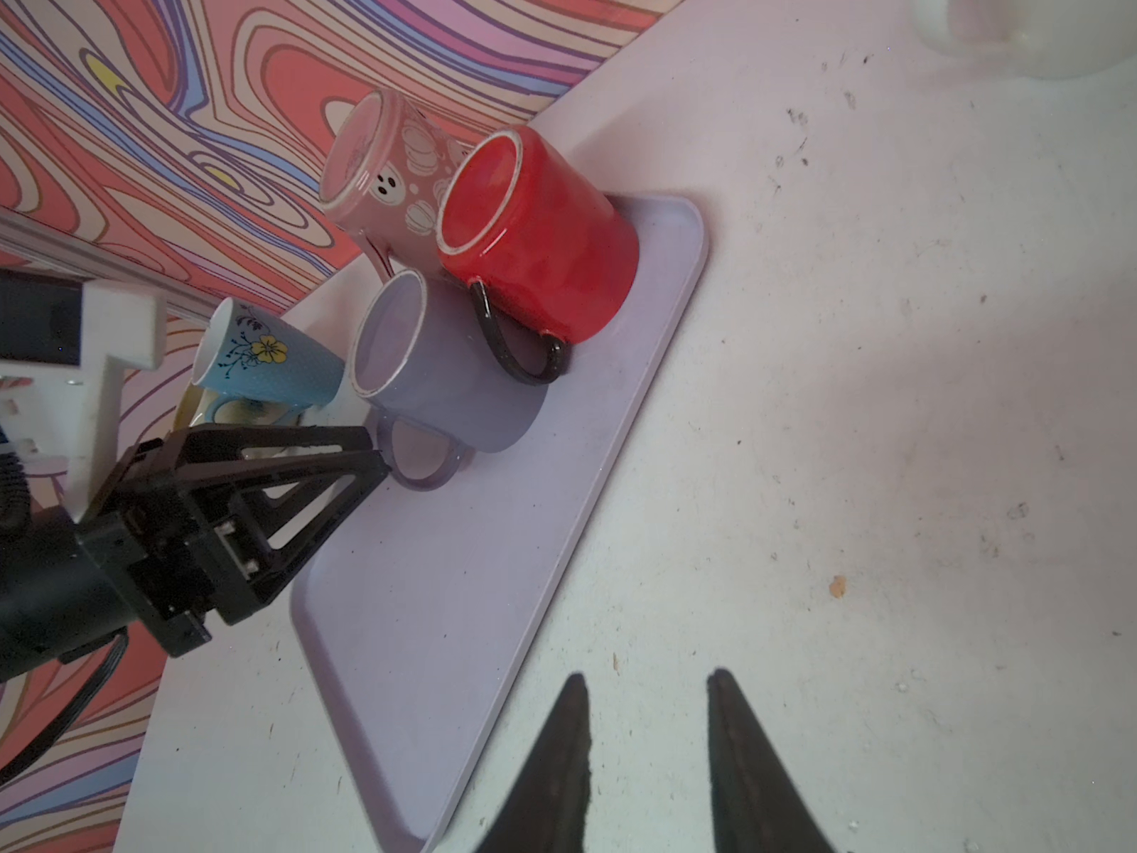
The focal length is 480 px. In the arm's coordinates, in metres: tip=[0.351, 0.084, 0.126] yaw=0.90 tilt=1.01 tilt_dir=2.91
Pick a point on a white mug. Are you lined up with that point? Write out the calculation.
White mug: at (1058, 37)
Spot straight below the gripper: (804, 669)
Gap right in the image ≈ 0.126 m
Gap up in the image ≈ 0.189 m
Image right, in the arm's axes = (cos(yaw), sin(yaw)) = (cos(0.90), sin(0.90)) = (0.622, 0.783)
Image up, in the arm's axes = (-sin(yaw), cos(yaw)) = (-0.783, 0.622)
Move = gap right * image right + gap up * image up = 0.126 * (0.622, 0.783) + 0.189 * (-0.783, 0.622) = (-0.070, 0.216) m
Goal = tip + move = (0.351, 0.084) + (-0.070, 0.216) = (0.281, 0.300) m
Length of the move = sqrt((-0.070)^2 + 0.216^2) = 0.227 m
Lined up (within 0.02 m)? 0.227 >= 0.02, so no
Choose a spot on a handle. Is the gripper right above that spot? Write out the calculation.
Handle: at (556, 347)
Spot straight below the gripper: (804, 669)
Gap right in the image ≈ -0.120 m
Gap up in the image ≈ 0.164 m
Image right, in the arm's axes = (cos(yaw), sin(yaw)) = (cos(0.90), sin(0.90)) = (0.622, 0.783)
Image up, in the arm's axes = (-sin(yaw), cos(yaw)) = (-0.783, 0.622)
Move = gap right * image right + gap up * image up = -0.120 * (0.622, 0.783) + 0.164 * (-0.783, 0.622) = (-0.203, 0.008) m
Goal = tip + move = (0.351, 0.084) + (-0.203, 0.008) = (0.148, 0.092) m
Length of the move = sqrt((-0.203)^2 + 0.008^2) = 0.203 m
Lined up (within 0.02 m)? 0.203 >= 0.02, so no
